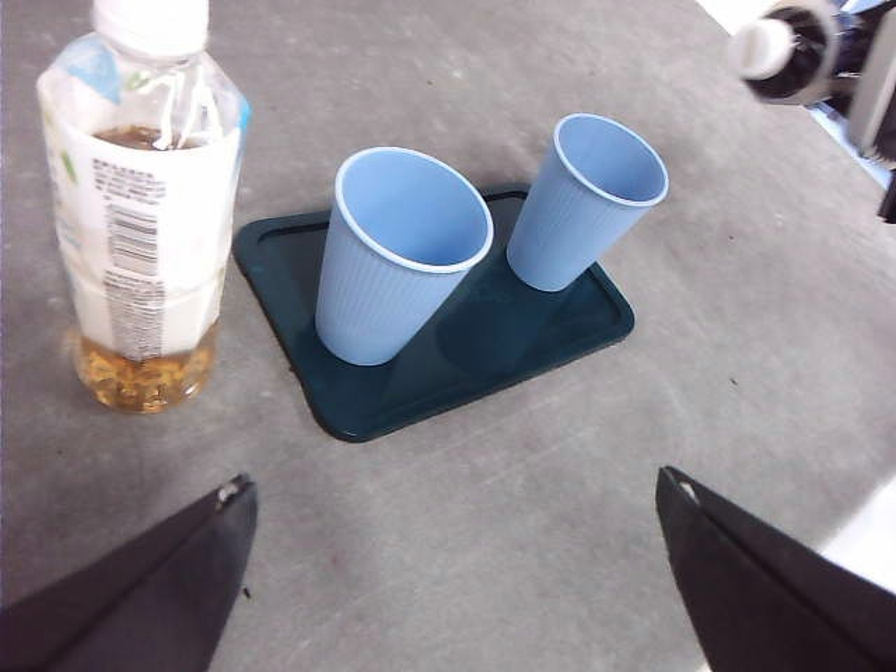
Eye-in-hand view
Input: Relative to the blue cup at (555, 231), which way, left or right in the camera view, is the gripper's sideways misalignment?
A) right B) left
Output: B) left
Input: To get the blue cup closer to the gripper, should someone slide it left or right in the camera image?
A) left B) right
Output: A) left
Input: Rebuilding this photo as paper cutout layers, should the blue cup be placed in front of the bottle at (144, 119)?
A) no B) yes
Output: A) no
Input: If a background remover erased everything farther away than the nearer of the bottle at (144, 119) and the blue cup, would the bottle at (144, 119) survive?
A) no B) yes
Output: B) yes
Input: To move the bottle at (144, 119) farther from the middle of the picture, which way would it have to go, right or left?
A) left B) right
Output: A) left
